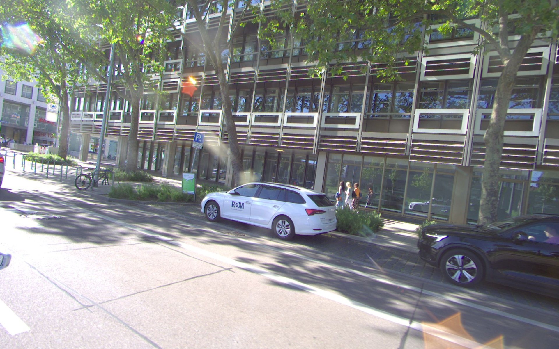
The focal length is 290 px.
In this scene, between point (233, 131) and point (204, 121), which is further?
point (204, 121)

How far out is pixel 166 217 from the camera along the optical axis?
8.96m

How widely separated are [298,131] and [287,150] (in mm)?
2930

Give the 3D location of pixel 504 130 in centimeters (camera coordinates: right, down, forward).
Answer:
(649, -146, 833)

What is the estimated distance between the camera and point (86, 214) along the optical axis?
7.48 m

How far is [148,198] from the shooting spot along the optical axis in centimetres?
1174

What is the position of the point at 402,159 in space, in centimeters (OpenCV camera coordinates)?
(685, -121, 1612)

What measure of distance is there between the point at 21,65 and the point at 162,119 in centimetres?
1355

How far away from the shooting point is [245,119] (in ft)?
68.5

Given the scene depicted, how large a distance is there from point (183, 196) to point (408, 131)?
11.8 m

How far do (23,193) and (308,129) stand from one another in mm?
13903

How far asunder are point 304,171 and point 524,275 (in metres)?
16.8

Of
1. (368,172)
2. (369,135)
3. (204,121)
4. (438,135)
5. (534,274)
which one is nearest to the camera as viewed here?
(534,274)

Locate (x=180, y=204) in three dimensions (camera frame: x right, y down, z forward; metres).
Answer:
(-4.14, 0.90, 11.83)

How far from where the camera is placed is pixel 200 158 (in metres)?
27.4

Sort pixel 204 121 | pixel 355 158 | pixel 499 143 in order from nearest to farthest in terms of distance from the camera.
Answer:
1. pixel 499 143
2. pixel 355 158
3. pixel 204 121

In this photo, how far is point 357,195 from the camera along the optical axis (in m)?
14.6

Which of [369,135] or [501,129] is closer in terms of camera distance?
[501,129]

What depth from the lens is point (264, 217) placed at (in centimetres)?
823

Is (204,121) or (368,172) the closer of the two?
(204,121)

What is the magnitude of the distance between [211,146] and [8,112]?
6264cm

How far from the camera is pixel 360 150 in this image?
612 inches

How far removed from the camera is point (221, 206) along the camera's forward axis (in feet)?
29.7
